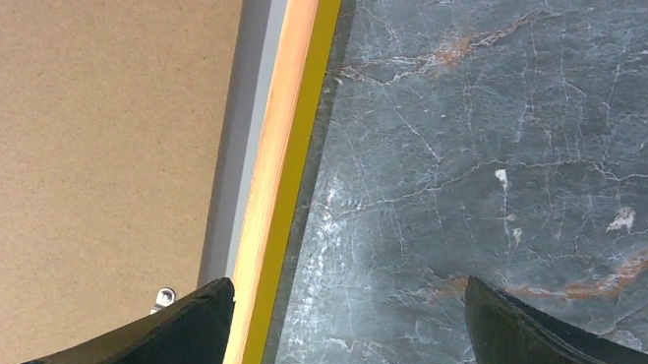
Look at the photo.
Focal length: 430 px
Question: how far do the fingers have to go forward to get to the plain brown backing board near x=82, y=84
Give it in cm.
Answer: 12.4 centimetres more.

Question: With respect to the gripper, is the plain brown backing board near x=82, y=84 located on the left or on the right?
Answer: Pretty sure it's left.

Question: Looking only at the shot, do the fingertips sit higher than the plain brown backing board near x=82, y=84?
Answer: No.

